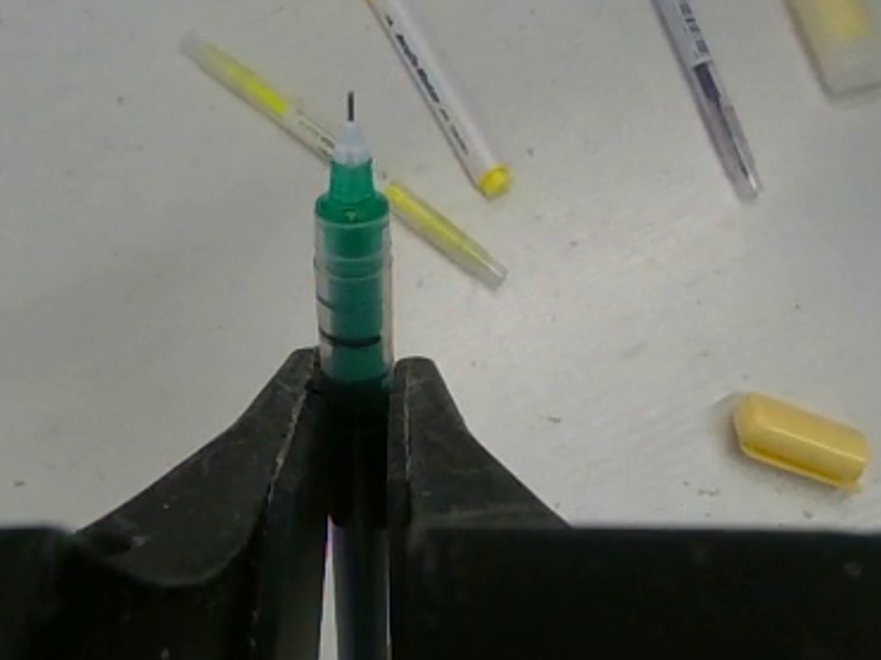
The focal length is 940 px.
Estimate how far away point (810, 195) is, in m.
0.342
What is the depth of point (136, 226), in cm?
34.6
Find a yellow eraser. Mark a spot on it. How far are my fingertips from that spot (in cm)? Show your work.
Where the fingertips would meet: pixel (366, 377), depth ≈ 14.9 cm
Yellow eraser: pixel (799, 438), depth ≈ 30.1 cm
Ahead = object depth − fingertip depth = 30.1 − 14.9 = 15.2 cm
Right of the fingertips ≈ 13.5 cm
Down from the fingertips ≈ 3.7 cm
Total distance = √(ahead² + right² + down²) = √(15.2² + 13.5² + 3.7²) = 20.7 cm
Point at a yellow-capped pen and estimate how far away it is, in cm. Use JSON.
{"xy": [431, 91], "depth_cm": 34.9}
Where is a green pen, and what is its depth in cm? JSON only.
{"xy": [350, 255], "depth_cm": 11.7}
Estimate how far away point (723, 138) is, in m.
0.344
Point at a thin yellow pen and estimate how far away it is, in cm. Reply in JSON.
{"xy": [433, 224], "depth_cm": 33.6}
